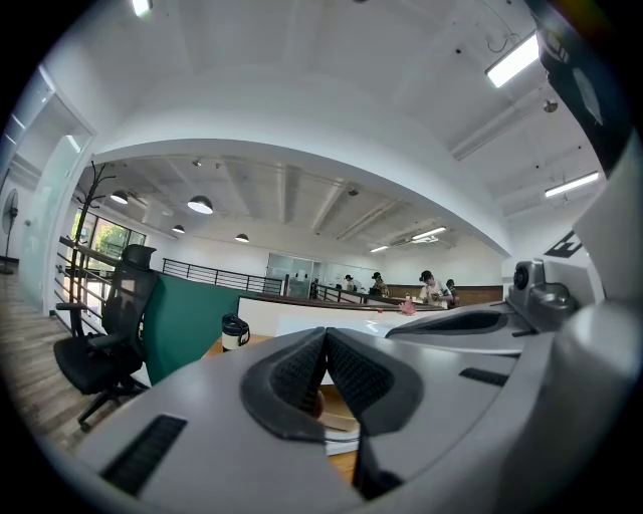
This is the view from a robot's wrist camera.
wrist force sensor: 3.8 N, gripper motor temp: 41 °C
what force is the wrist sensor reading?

3.8 N

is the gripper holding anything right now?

doesn't look like it

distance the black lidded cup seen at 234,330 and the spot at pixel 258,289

586cm

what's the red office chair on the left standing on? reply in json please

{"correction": "the office chair is black, not red", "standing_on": "wood-look floor"}

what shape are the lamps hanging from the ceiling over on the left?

they're rounded, like shallow domes.

